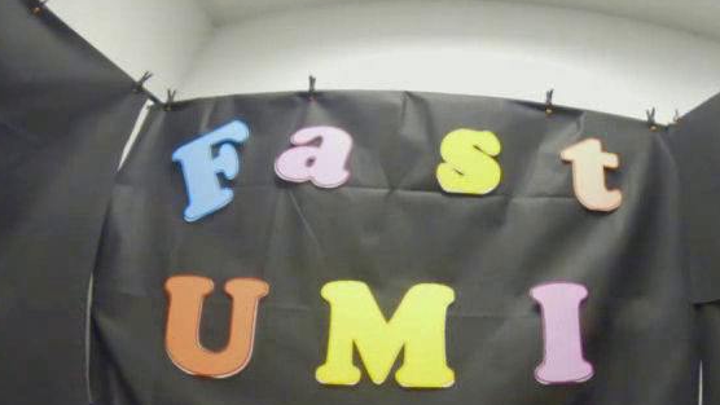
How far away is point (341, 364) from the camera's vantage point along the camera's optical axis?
975mm

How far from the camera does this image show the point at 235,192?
1351 millimetres

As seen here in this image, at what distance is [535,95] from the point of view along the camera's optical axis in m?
1.46

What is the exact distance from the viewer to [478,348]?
0.94 meters

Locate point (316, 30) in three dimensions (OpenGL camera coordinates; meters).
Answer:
(-0.337, 1.247, -2.471)

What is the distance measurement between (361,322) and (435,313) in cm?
19.0

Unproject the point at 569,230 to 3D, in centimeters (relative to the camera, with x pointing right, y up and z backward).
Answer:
(57.7, -7.4, -108.3)

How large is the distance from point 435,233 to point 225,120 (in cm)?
95.5

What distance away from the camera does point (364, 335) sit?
39.68 inches

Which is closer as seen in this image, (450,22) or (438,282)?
(438,282)

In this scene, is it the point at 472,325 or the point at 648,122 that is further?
the point at 648,122

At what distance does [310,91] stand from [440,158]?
0.62 metres

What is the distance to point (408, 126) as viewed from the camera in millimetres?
1385

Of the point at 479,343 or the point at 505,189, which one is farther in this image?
the point at 505,189

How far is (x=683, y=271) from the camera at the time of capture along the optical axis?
3.067 feet

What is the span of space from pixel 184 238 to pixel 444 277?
82.6cm

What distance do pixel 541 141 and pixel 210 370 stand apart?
126.5 cm

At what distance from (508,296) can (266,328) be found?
25.39 inches

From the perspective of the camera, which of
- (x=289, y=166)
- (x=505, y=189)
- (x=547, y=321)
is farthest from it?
(x=289, y=166)

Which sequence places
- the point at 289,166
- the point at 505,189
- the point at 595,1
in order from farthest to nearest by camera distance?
the point at 595,1 → the point at 289,166 → the point at 505,189

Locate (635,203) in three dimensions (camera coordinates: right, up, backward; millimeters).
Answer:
(794, 35, -1070)

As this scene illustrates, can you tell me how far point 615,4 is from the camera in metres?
2.11

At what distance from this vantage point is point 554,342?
900 millimetres
